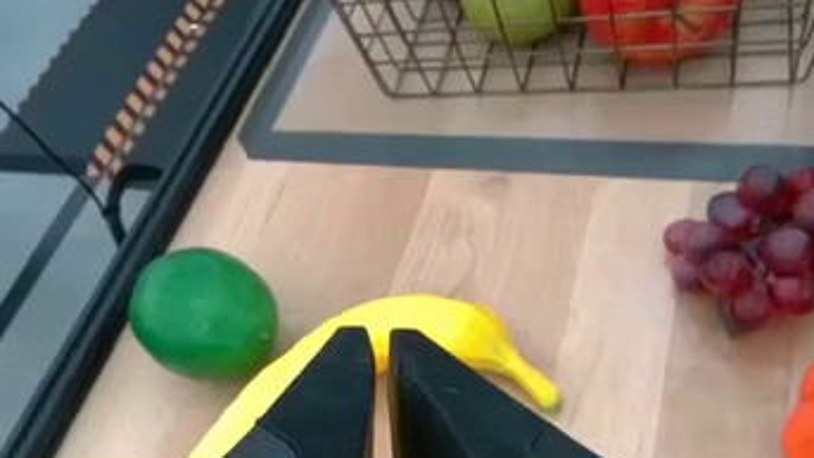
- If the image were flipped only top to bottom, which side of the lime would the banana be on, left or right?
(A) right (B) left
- A
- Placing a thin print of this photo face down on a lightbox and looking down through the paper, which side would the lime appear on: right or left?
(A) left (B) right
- B
